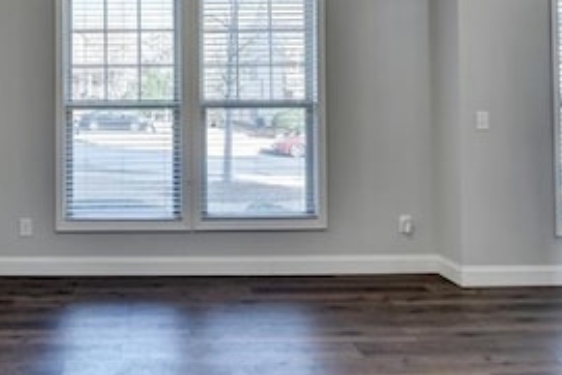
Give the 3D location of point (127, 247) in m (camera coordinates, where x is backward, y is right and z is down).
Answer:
(-4.18, -1.09, 0.42)

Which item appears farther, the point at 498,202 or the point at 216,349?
the point at 498,202

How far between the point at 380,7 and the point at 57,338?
304 centimetres

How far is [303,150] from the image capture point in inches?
171

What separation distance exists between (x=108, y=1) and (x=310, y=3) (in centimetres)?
141

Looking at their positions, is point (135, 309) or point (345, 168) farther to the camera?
point (345, 168)

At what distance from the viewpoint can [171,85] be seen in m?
4.07

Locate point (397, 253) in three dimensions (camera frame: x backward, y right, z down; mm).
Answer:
(-4575, 764, 435)

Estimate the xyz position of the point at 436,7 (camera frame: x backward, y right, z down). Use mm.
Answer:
(-4385, 1056, -1282)

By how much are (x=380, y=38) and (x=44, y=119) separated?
243 cm

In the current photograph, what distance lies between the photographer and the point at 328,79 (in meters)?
4.31

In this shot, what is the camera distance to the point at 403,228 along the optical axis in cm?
456

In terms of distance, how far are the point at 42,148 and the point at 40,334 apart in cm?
141

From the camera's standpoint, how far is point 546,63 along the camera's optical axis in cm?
434

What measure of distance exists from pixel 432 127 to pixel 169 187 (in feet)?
6.25

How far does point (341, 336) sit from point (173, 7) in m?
2.34

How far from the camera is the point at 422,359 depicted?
314 cm

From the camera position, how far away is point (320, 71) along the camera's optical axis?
14.0 feet

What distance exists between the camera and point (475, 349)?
3.32 metres

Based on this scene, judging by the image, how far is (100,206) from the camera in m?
4.09
